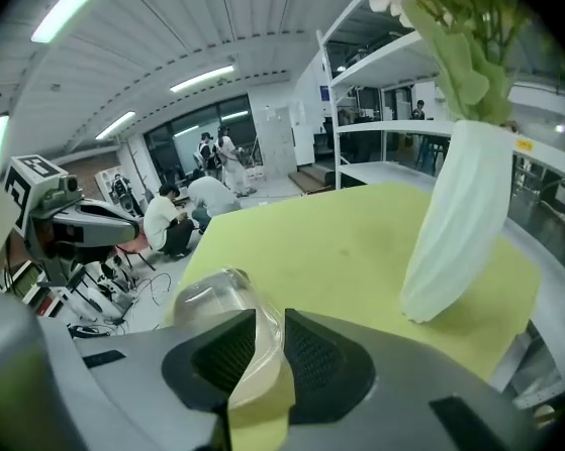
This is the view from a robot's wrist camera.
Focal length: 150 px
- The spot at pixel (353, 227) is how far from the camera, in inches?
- ~13.7 in.
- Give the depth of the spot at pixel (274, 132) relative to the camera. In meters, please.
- ~3.644 m.
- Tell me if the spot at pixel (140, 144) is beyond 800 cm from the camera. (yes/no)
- No.
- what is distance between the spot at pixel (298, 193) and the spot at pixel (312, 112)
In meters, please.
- ~2.735 m.
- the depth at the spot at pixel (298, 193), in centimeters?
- ~290.7 cm.
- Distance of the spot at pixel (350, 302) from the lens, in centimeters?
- ~19.5 cm.
